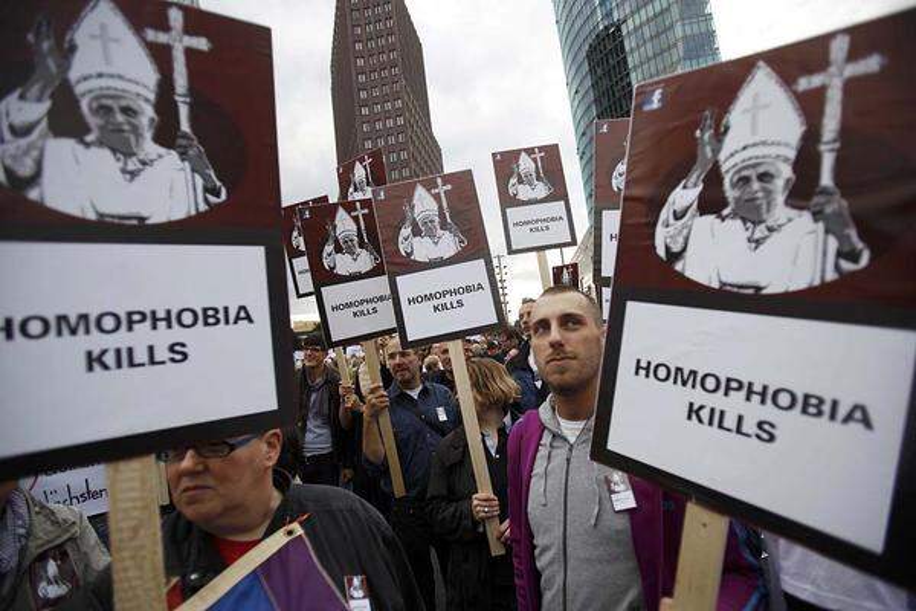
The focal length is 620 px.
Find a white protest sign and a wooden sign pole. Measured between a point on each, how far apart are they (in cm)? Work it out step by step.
White protest sign: at (770, 411), depth: about 75.0 cm
Wooden sign pole: at (474, 439), depth: about 174.2 cm
Offset in the image plane: about 41.3 cm
Depth offset = 174.2 - 75.0 = 99.2 cm
Straight-line distance = sqrt(offset in the image plane^2 + depth offset^2) = sqrt(41.3^2 + 99.2^2) = 107.5 cm
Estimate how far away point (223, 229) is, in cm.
83.2
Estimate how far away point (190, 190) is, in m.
0.809
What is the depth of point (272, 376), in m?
0.851
